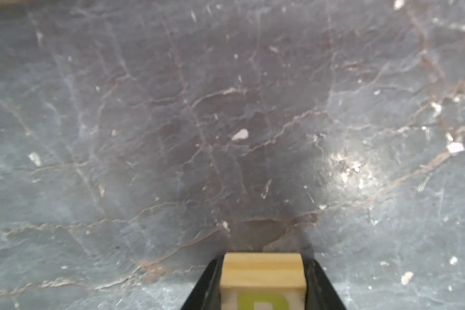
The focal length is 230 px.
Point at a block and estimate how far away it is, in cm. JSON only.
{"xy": [262, 282], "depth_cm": 8.1}
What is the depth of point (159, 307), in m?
0.10
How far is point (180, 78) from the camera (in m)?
0.07
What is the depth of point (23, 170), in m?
0.08
